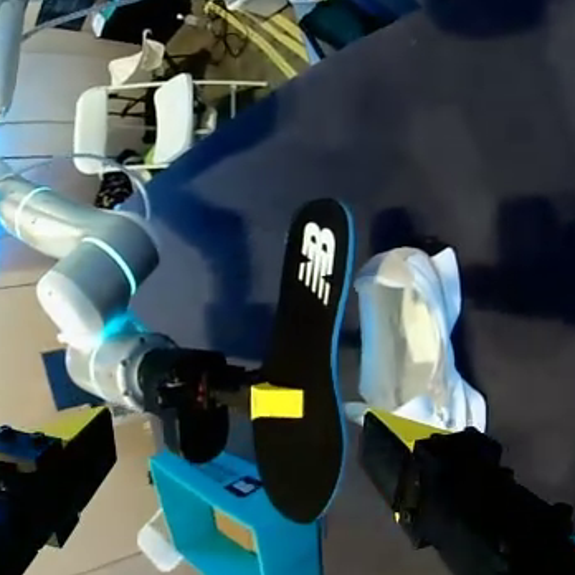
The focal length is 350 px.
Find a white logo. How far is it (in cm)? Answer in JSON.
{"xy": [318, 240], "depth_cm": 25.7}
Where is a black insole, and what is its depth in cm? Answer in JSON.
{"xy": [299, 451], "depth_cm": 24.7}
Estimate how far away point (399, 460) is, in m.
0.076
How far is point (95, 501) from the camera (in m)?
2.046
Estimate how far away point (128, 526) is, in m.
1.984
